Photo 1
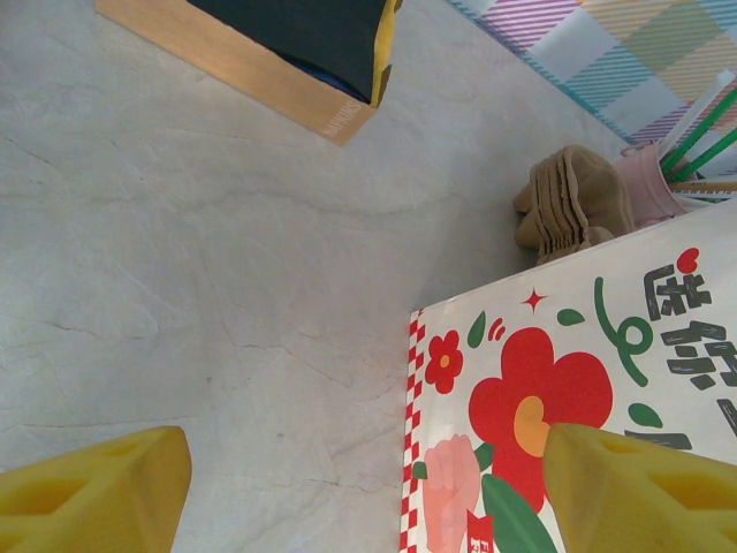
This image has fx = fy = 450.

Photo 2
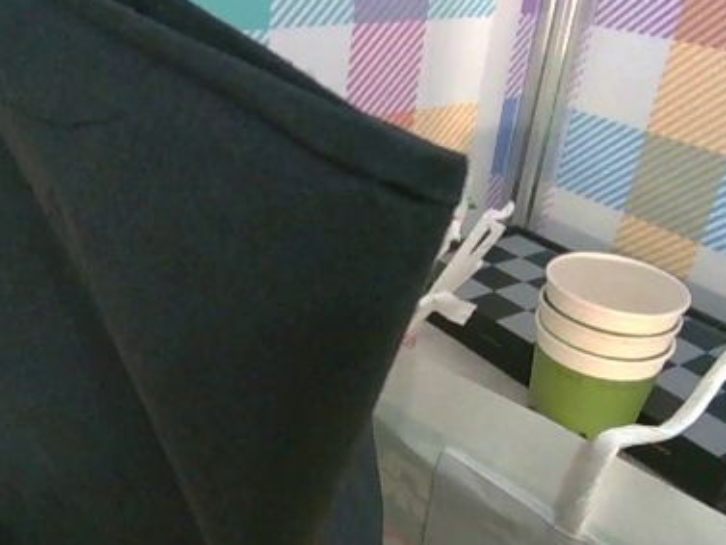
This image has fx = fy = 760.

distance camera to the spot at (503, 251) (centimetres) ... 80
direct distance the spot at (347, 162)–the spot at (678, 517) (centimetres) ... 12
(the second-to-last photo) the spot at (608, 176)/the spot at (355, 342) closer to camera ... spot at (355, 342)
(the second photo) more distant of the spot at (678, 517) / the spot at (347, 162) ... spot at (678, 517)
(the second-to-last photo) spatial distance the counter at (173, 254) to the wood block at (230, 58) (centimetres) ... 15
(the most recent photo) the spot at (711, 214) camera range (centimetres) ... 77
